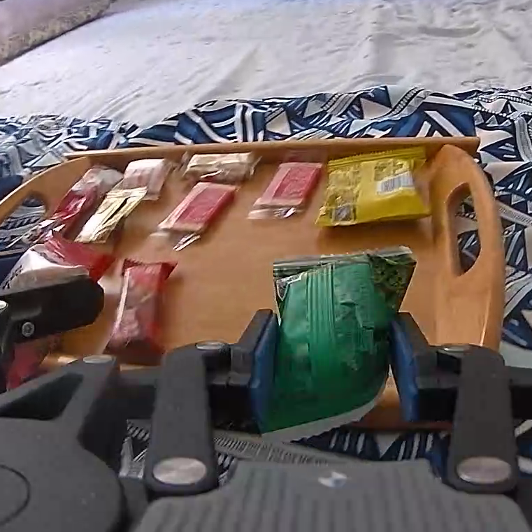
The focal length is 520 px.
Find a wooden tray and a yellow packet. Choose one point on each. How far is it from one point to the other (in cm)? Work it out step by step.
Wooden tray: at (218, 285), depth ≈ 30.9 cm
Yellow packet: at (369, 187), depth ≈ 35.9 cm
Difference in the image plane ≈ 11.2 cm
Depth difference = 35.9 - 30.9 = 5.0 cm
Straight-line distance = √(difference in the image plane² + depth difference²) = √(11.2² + 5.0²) = 12.3 cm
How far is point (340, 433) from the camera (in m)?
0.21
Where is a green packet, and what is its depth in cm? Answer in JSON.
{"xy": [338, 304], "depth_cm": 13.5}
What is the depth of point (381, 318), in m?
0.13
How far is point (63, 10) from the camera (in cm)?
135.9
